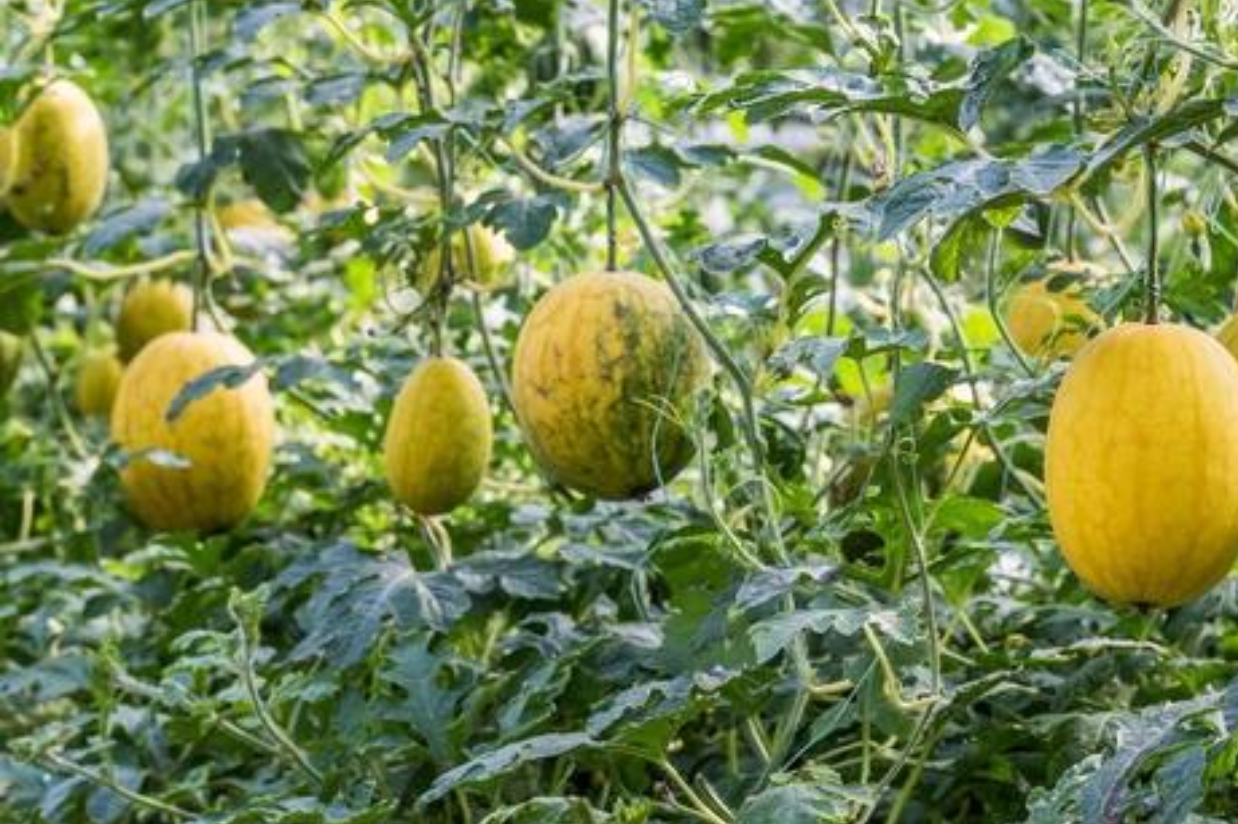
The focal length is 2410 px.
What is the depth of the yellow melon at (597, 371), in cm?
224.2
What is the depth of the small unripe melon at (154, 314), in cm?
373.2
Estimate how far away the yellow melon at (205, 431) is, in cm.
309.8
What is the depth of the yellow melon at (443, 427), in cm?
254.3
